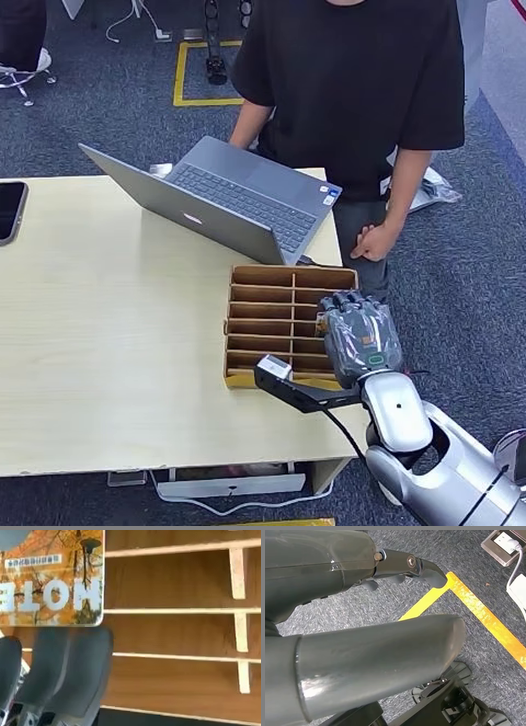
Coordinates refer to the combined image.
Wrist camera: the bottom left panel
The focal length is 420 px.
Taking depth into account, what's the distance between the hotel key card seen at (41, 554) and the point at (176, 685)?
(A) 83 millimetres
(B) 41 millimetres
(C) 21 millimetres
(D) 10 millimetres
(A) 83 millimetres
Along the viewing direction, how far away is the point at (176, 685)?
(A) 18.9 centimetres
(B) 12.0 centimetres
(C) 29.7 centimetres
(A) 18.9 centimetres
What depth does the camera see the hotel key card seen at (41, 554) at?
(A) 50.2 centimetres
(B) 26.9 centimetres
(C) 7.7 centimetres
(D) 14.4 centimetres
(D) 14.4 centimetres
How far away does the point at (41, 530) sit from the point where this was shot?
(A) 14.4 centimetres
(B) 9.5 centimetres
(A) 14.4 centimetres
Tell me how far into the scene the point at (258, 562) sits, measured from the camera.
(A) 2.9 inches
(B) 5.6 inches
(B) 5.6 inches
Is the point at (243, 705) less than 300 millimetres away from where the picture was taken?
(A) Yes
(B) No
(A) Yes
